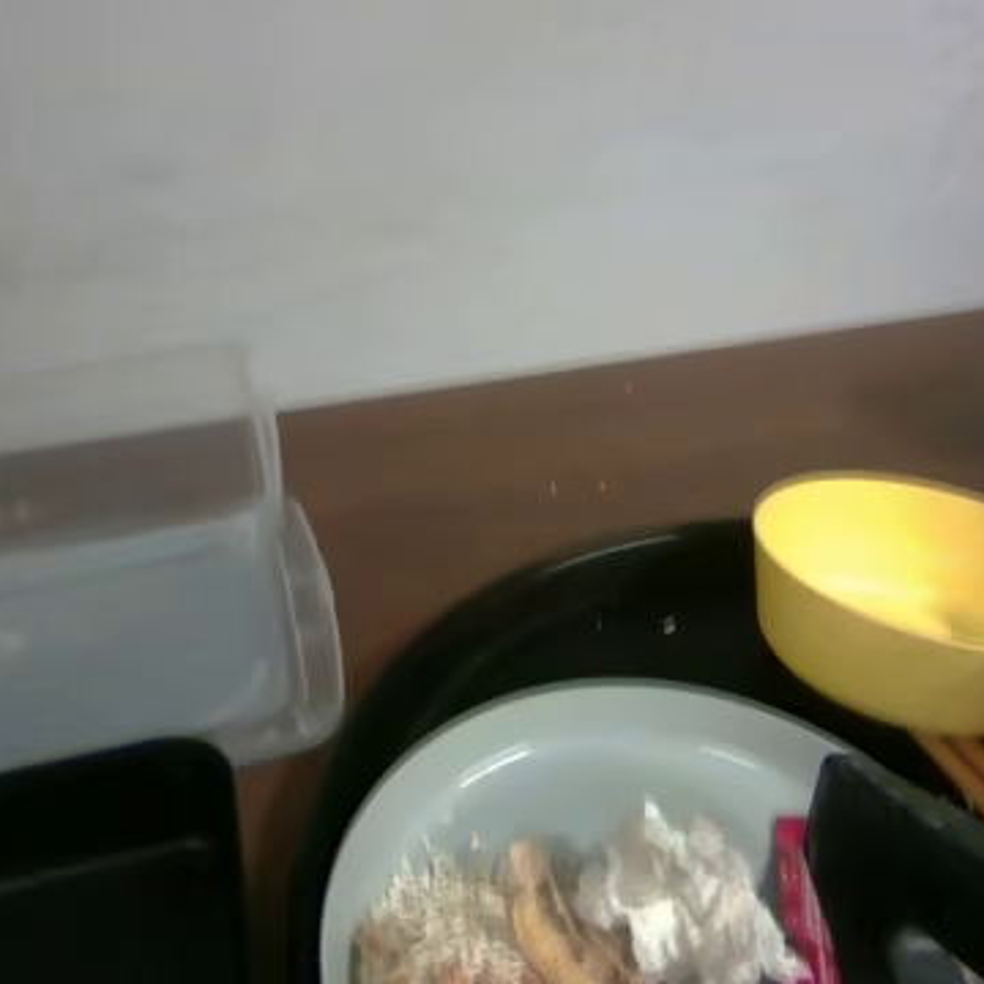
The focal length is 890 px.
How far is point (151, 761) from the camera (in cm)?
29.2
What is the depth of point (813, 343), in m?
0.65
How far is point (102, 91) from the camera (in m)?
0.52
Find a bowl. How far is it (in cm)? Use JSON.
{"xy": [944, 610], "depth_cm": 35.5}
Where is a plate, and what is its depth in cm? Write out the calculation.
Position in the image: (556, 755)
Opposite edges: (336, 862), (828, 736)
Span in pixels = sqrt((828 - 336)^2 + (862 - 736)^2) = 508 px
Physical span ≈ 17.1 cm
Distance from the camera = focal length * physical span / span in pixels = 890 * 17.1 / 508 = 30.0 cm
